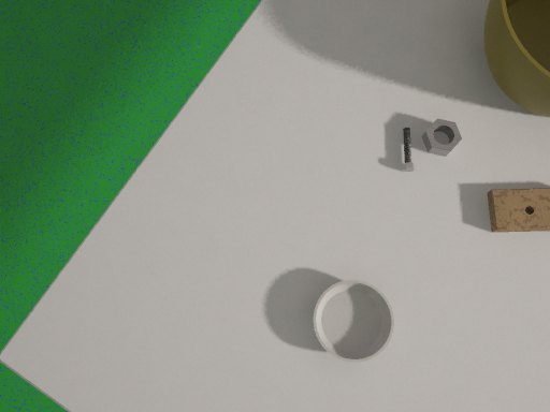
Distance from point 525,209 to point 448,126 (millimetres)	91mm
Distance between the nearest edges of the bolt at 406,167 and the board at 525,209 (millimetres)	61mm
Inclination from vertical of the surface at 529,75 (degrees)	3°
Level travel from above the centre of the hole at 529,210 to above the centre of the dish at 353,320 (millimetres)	165mm
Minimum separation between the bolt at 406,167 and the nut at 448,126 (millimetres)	10mm
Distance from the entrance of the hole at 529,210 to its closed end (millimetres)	8mm
